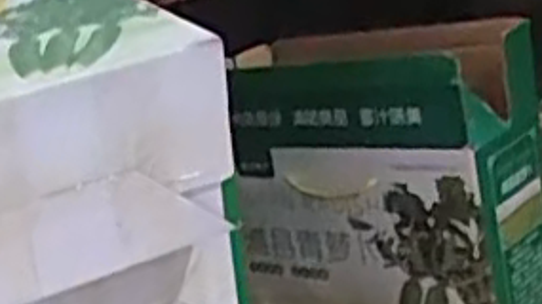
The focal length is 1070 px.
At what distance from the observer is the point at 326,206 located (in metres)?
1.164

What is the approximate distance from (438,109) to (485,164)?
0.069m

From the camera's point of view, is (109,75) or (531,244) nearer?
(109,75)

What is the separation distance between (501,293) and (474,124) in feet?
0.582

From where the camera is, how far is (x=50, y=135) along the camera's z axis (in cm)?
65.9

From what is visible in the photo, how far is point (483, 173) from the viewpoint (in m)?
1.031

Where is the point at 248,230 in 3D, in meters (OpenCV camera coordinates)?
(-0.027, 0.094, 1.270)

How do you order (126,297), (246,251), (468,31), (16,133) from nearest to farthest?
1. (16,133)
2. (126,297)
3. (468,31)
4. (246,251)

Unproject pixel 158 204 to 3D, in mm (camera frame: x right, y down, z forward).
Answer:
(-75, 35, 713)

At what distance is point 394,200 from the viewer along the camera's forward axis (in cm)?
109.7

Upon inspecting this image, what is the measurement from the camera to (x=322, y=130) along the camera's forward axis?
1.140m

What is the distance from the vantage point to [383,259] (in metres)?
1.128

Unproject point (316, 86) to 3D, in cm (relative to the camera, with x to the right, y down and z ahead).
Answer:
(4.7, -6.8, 112.0)

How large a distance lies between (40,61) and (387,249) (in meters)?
0.535

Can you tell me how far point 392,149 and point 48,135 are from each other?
49.0 cm

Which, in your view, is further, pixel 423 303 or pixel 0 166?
pixel 423 303

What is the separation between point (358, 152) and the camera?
111.5 cm

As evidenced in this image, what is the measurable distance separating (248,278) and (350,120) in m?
0.283

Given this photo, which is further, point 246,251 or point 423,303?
point 246,251

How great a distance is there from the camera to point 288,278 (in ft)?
4.091

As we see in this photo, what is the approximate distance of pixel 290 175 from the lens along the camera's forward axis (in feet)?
3.895

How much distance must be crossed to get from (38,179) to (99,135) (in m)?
0.048

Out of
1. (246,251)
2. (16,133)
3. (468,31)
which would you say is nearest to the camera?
(16,133)
